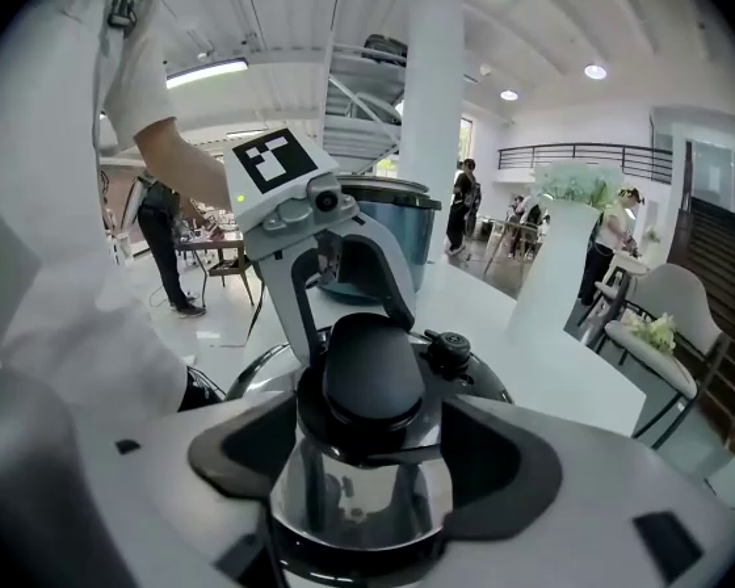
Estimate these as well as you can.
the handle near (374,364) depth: 12 cm
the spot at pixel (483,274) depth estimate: 265 cm
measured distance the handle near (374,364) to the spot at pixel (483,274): 306 cm
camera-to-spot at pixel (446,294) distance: 46 cm
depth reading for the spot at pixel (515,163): 477 cm
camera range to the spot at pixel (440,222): 100 cm
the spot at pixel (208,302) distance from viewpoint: 181 cm
